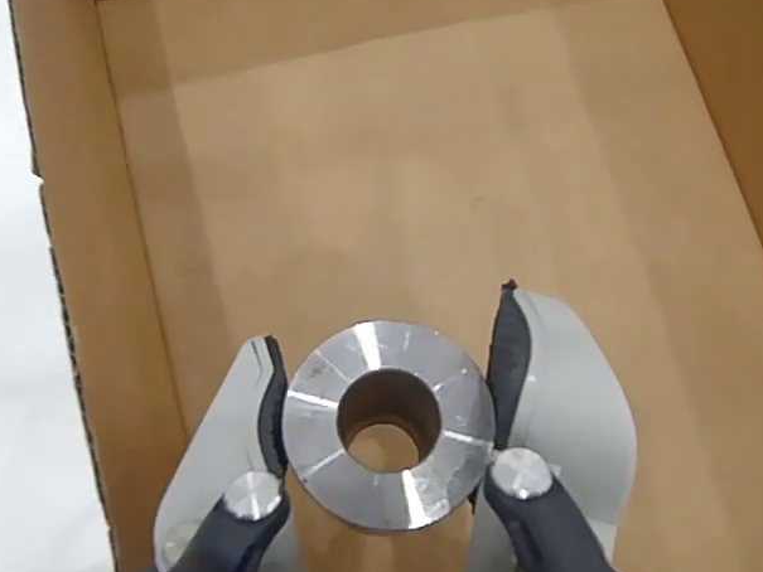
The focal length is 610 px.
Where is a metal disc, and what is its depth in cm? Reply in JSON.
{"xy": [347, 377], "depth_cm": 11.3}
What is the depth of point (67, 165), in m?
0.14
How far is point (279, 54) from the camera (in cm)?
20.4
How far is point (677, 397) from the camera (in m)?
0.19
